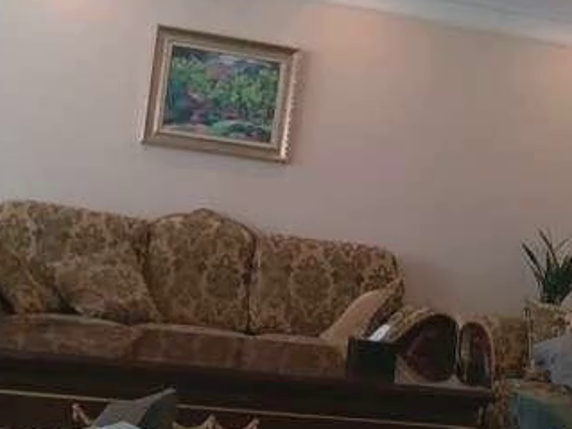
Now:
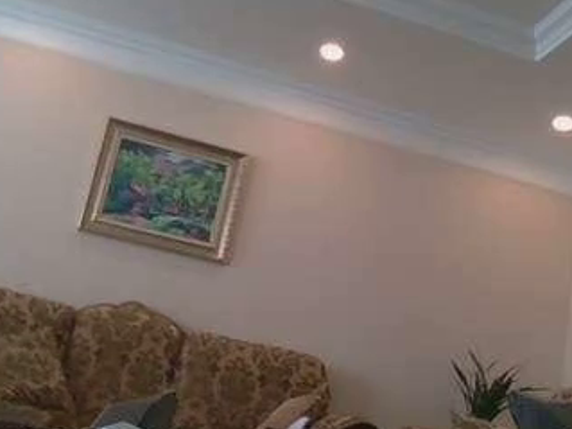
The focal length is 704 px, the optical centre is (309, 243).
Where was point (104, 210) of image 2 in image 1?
[164, 121]
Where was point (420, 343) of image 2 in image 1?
[488, 226]
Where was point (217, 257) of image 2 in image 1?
[280, 157]
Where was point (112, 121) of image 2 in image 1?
[160, 28]
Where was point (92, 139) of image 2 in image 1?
[143, 49]
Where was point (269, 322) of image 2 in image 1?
[337, 217]
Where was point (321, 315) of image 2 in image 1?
[388, 206]
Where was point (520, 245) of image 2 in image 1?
out of view
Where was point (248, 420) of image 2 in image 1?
[325, 316]
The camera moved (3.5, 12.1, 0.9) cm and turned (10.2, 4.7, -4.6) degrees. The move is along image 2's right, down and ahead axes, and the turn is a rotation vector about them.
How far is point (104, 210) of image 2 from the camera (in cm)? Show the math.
Match in image 1: (164, 121)
Lens distortion: small
Without the rotation = (164, 121) rotated by (-10.2, -4.7, 4.6) degrees = (111, 233)
Disparity in y = 233 − 210 = 23 px
Pixels from centre = 233 − 243 = -10 px
Depth = (focal length × move down − pixels from centre × move ahead) ÷ disparity = (704 × 12.1 − (-10) × 0.9) ÷ 23 = (8518.4 − (-9)) ÷ 23 = 8527.4 ÷ 23 = 370.8 cm
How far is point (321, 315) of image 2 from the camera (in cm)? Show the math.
Match in image 1: (388, 206)
Lens distortion: small
Without the rotation = (388, 206) rotated by (-10.2, -4.7, 4.6) degrees = (328, 336)
Disparity in y = 336 − 315 = 21 px
Pixels from centre = 336 − 243 = 93 px
Depth = (focal length × move down − pixels from centre × move ahead) ÷ disparity = (704 × 12.1 − 93 × 0.9) ÷ 21 = (8518.4 − 83.7) ÷ 21 = 8434.7 ÷ 21 = 401.7 cm
